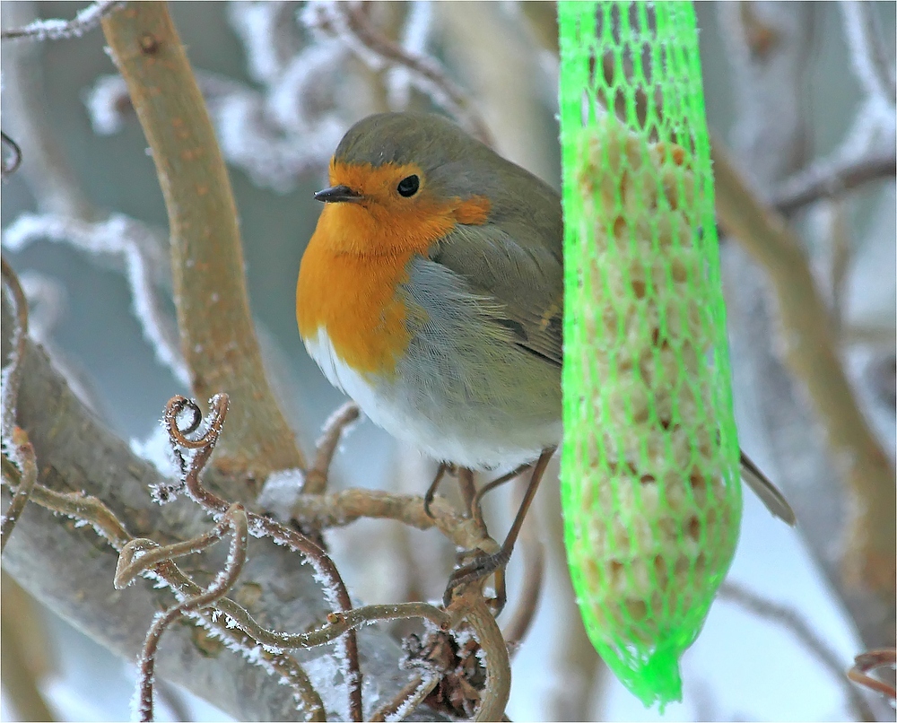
The bird at (447, 299) lies at roughly 38.7 cm from the camera.
In reality, the bird at (447, 299) is 7.5 cm wide.
